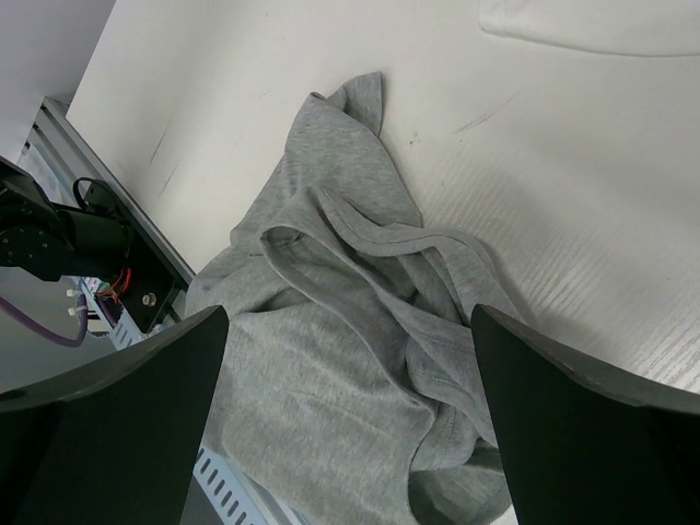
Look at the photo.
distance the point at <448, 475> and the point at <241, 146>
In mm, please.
311 mm
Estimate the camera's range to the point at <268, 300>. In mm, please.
296 mm
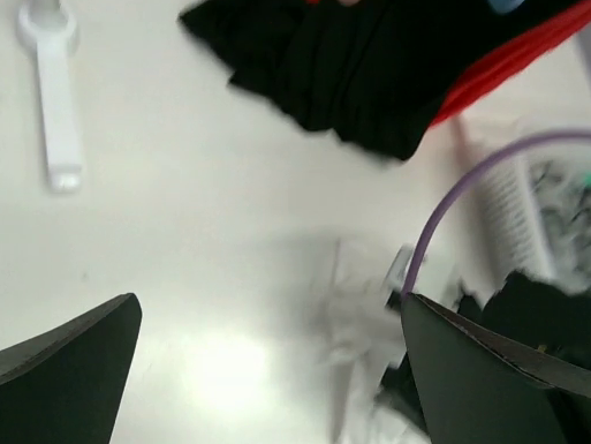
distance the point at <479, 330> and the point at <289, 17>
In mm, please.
507 mm
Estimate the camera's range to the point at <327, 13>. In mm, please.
535 mm
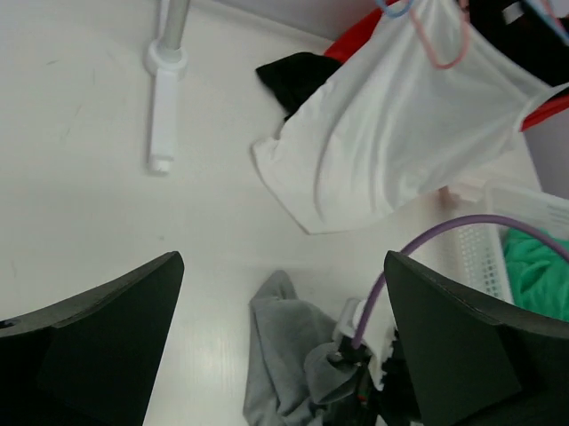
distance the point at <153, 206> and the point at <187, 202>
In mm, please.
42 mm
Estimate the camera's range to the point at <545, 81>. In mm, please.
419 mm
